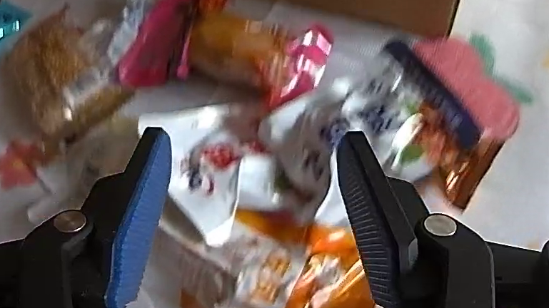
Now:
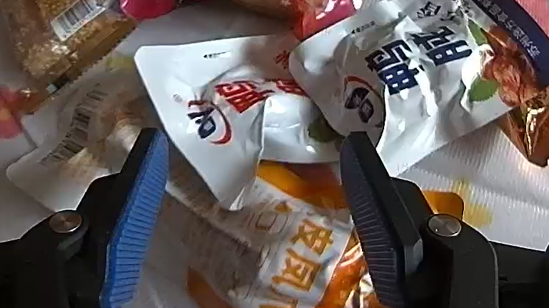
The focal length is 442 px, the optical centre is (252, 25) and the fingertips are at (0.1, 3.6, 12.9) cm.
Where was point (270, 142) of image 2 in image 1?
[244, 194]
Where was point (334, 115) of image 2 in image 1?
[294, 172]
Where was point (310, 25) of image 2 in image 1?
[276, 101]
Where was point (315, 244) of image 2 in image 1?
[278, 269]
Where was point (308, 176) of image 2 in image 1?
[274, 219]
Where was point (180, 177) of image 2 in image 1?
[173, 218]
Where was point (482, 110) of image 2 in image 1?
[411, 169]
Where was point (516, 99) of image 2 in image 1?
[440, 159]
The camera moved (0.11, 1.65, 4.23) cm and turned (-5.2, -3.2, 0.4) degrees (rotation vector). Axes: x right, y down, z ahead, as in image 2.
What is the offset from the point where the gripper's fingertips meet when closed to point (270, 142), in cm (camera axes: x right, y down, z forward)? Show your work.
Match in image 1: (244, 194)
Lens distortion: small
Without the rotation = (244, 194) rotated by (5.2, 3.2, -0.4) degrees = (270, 149)
Shift in y = 149 - 142 = 7 px, too small to triangulate
Depth by eye ≈ 14.1 cm
Right of the camera ≈ 0.6 cm
Down from the camera ≈ 3.9 cm
From the fingertips = (right, down, depth) - fingertips = (0.6, 3.9, 14.1) - (0.1, 3.6, 12.9) = (0.5, 0.3, 1.2) cm
Between the fingers? maybe
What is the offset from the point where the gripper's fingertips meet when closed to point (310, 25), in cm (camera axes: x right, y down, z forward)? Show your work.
Match in image 1: (276, 101)
Lens distortion: small
Without the rotation = (276, 101) rotated by (5.2, 3.2, -0.4) degrees = (301, 60)
Shift in y = 60 - 25 = 35 px
Pixels from centre = 60 - 25 = 35 px
Depth = (focal length × move down - pixels from centre × move ahead) / shift = (442 × 1.65 - 35 × 4.23) / 35 = (729.3 - 148.05) / 35 = 581.25 / 35 = 16.6 cm
Right of the camera = (x - centre x) × depth / focal length = (310 - 252) × 16.6 / 442 = 2.2 cm
Down from the camera = (y - centre y) × depth / focal length = (25 - 25) × 16.6 / 442 = 0.0 cm
From the fingertips = (right, down, depth) - fingertips = (2.2, 0.0, 16.6) - (0.1, 3.6, 12.9) = (2.1, -3.6, 3.7) cm
Between the fingers? no
